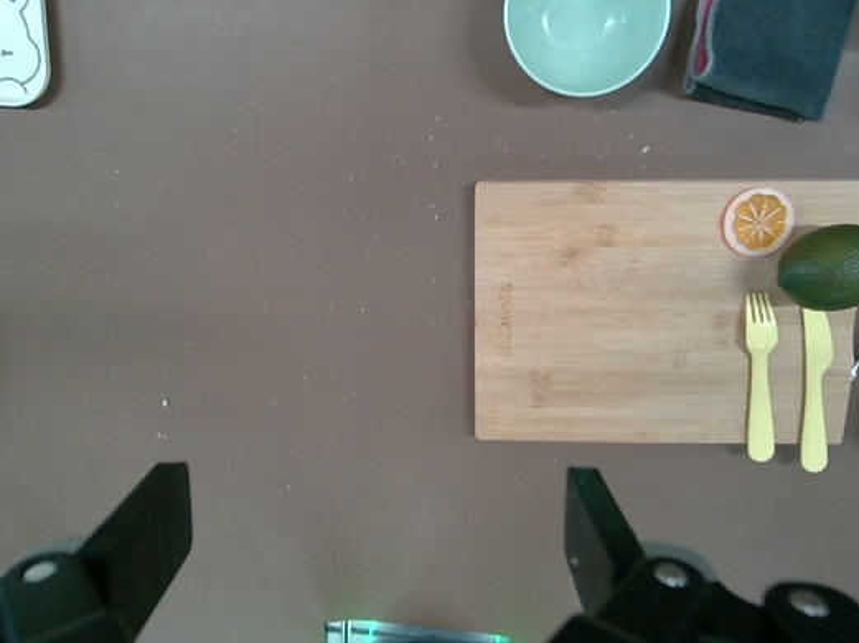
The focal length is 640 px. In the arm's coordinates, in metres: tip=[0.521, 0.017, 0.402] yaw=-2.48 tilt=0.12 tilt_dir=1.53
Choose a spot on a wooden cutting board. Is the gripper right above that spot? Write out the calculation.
Wooden cutting board: pixel (610, 287)
Spot straight below the gripper: (445, 223)
Offset right in the image ≈ 0.141 m
Offset up in the image ≈ -0.053 m
Image right, in the arm's axes = (cos(yaw), sin(yaw)) = (cos(-2.48), sin(-2.48)) = (-0.789, -0.614)
Image up, in the arm's axes = (-sin(yaw), cos(yaw)) = (0.614, -0.789)
Move = offset right * image right + offset up * image up = 0.141 * (-0.789, -0.614) + (-0.053) * (0.614, -0.789) = (-0.144, -0.045) m
Goal = tip + move = (0.521, 0.017) + (-0.144, -0.045) = (0.377, -0.028) m
Length of the move = sqrt((-0.144)^2 + (-0.045)^2) = 0.151 m
Lined up (within 0.02 m)? 0.151 >= 0.02, so no
